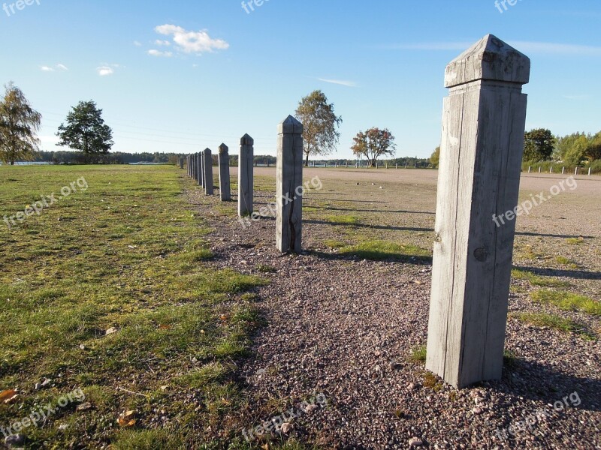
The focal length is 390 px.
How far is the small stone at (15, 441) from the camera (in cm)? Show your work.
Edge pixels: (3, 441), (25, 441)
Physical size ~ 10.7 cm
Apparent size = 25 - 3 = 22 px
Distance from the camera = focal length * physical size / apparent size = 390 * 10.7 / 22 = 189.7 cm
